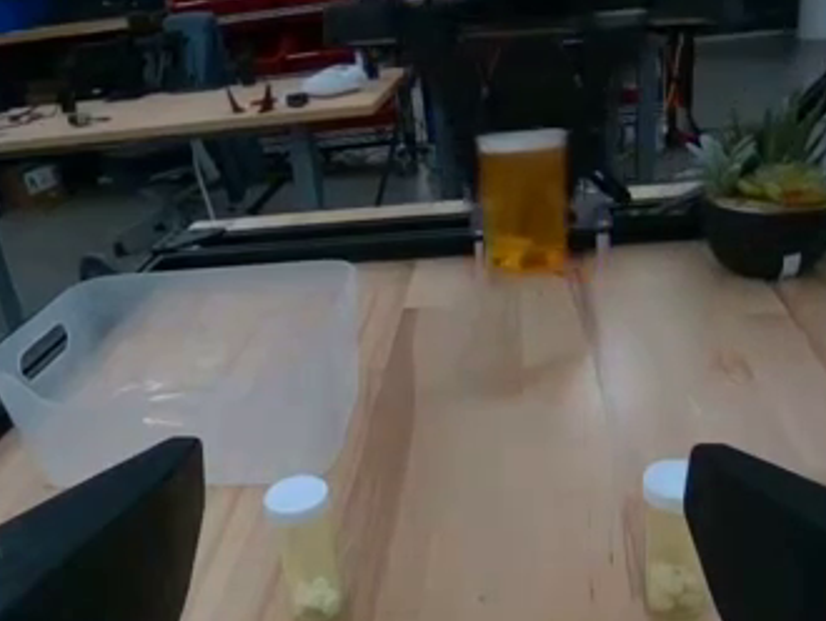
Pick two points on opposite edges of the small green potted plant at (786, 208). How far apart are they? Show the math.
Actual span ~ 12.1 cm
Endpoints: (743, 123), (814, 264)
Span in pixels = sqrt((814 - 743)**2 + (264 - 123)**2) = 158 px
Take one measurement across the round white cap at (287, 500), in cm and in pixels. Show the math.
Actual span ~ 2.5 cm
Endpoints: (264, 500), (326, 500)
Span in pixels = 326 - 264 = 62 px
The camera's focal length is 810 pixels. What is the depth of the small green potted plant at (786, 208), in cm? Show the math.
Distance from the camera = focal length * actual span / span in pixels = 810 * 12.1 / 158 = 62.0 cm
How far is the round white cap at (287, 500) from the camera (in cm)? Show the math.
Distance from the camera = focal length * actual span / span in pixels = 810 * 2.5 / 62 = 32.7 cm
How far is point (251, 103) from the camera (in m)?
2.415
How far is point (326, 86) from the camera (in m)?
2.461
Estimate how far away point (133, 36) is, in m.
3.058
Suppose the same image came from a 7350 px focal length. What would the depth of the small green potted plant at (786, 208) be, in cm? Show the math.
Distance from the camera = focal length * actual span / span in pixels = 7350 * 12.1 / 158 = 562.9 cm
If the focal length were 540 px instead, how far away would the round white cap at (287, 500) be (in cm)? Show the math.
Distance from the camera = focal length * actual span / span in pixels = 540 * 2.5 / 62 = 21.8 cm
